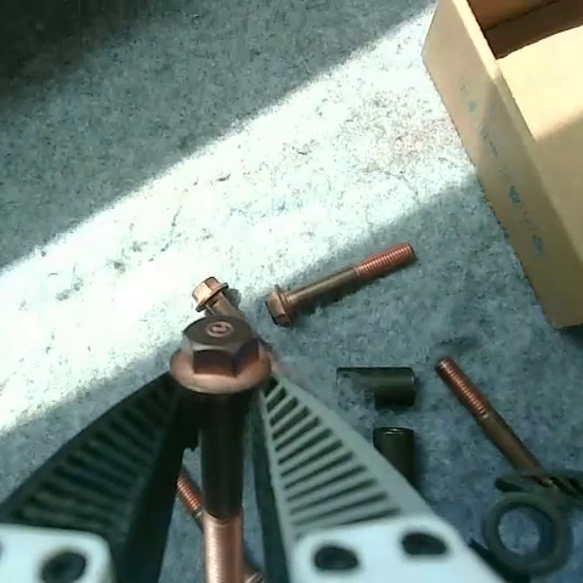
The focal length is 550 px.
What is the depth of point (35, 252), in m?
0.297
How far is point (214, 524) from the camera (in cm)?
12.7
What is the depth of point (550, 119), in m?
0.265
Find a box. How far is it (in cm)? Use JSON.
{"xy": [524, 72], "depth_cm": 27.0}
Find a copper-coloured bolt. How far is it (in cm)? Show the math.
Location: (286, 304)
Opposite edges: (269, 313), (402, 244)
Size in the image = √((402 - 269)² + (313 - 244)²) = 150 px
True size ≈ 7.2 cm
Distance = focal length × true size / size in the image = 550 × 7.2 / 150 = 26.4 cm
